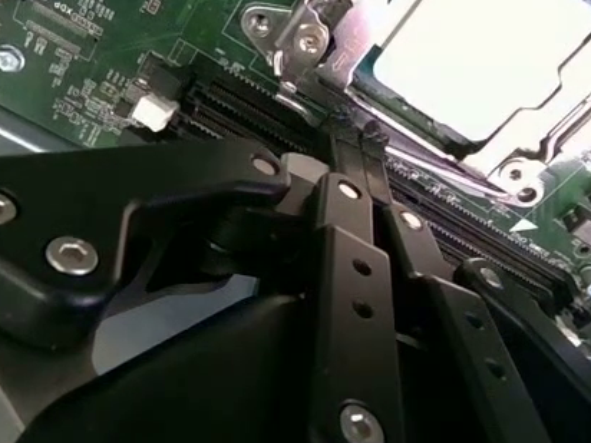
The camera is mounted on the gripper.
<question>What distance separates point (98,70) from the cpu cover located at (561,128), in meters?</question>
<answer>0.126 m</answer>
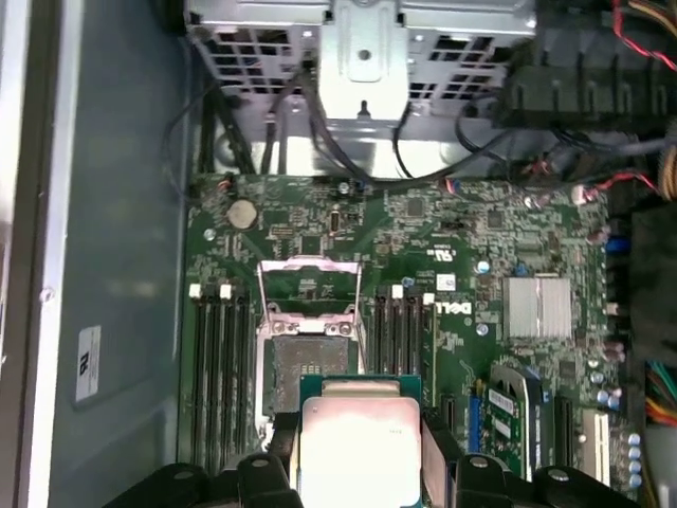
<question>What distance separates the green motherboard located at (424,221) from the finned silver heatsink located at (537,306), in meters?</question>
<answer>0.097 m</answer>
